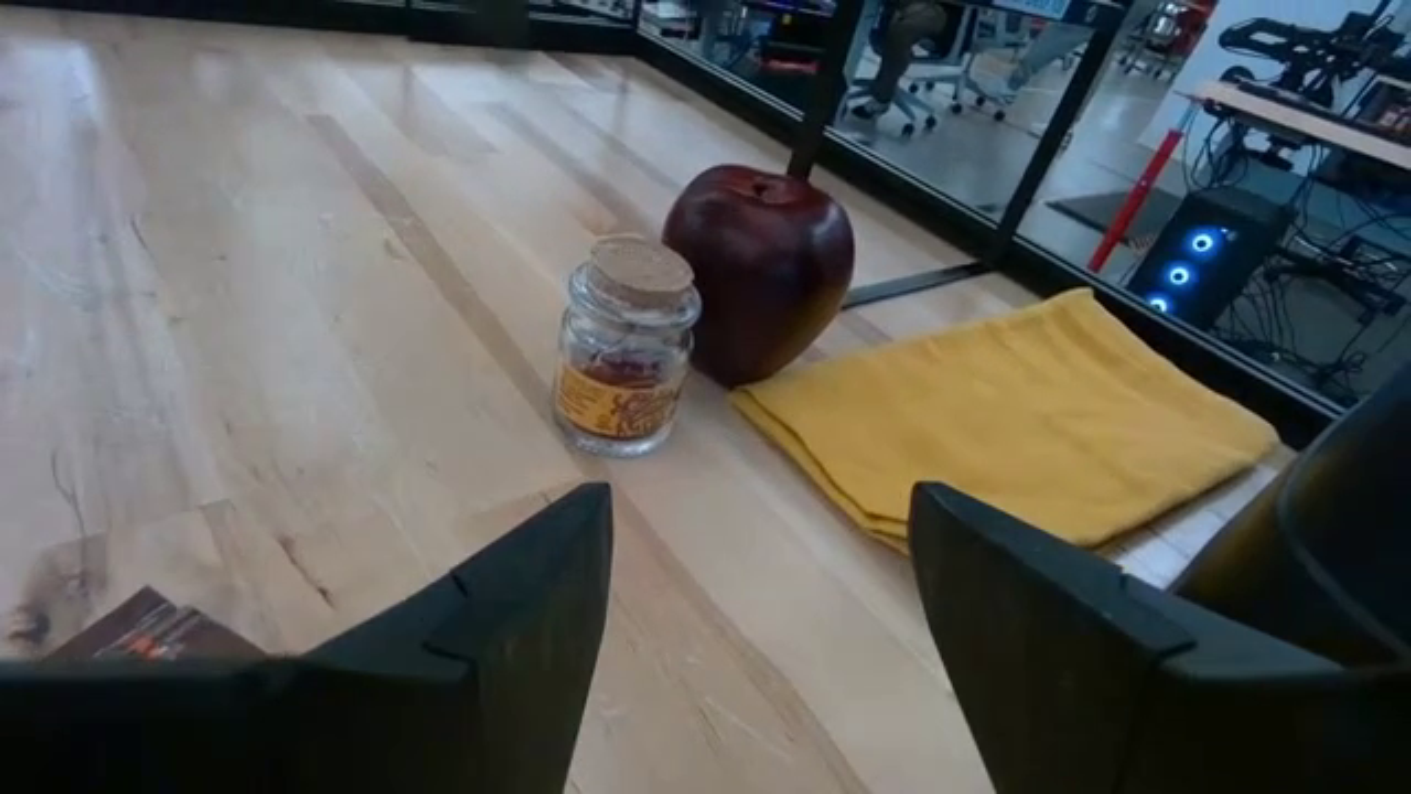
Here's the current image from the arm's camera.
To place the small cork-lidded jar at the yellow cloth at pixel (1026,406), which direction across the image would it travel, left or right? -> right
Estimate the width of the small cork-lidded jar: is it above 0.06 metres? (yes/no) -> no
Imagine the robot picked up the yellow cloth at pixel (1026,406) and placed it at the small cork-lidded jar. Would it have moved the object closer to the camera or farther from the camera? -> closer
